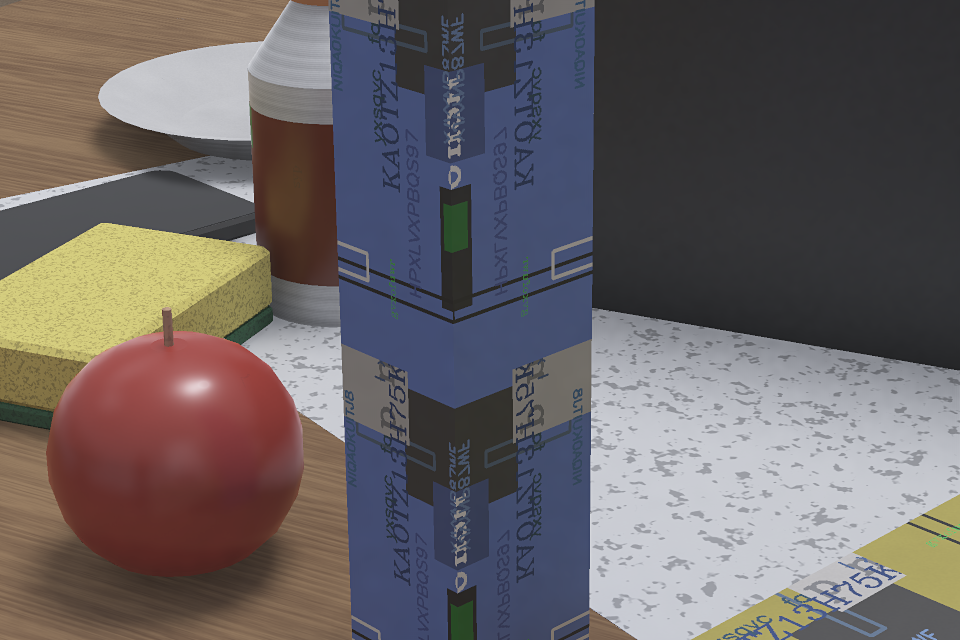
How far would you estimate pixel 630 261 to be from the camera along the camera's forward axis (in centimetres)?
76.1

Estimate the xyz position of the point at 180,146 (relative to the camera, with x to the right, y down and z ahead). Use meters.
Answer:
(-0.128, -0.074, 0.950)

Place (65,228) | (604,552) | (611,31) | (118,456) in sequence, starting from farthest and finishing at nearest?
(65,228) → (611,31) → (604,552) → (118,456)

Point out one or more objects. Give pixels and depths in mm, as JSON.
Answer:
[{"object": "sponge", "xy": [119, 305], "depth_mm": 706}]

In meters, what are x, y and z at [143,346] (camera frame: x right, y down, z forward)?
(-0.088, 0.007, 0.585)

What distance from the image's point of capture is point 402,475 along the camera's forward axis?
0.516m

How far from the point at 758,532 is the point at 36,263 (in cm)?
26.8

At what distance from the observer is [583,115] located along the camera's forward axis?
49.8 cm

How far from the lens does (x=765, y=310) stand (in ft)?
2.440

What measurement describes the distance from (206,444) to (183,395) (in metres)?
0.014

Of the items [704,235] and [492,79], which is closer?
[492,79]

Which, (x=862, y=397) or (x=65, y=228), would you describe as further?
(x=65, y=228)

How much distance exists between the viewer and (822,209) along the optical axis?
722 mm

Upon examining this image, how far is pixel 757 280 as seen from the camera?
0.741 m

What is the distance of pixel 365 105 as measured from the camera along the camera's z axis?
19.25 inches

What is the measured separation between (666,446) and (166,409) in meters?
0.171

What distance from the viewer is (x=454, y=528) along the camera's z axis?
1.661 feet

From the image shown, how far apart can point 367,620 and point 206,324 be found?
0.662 feet
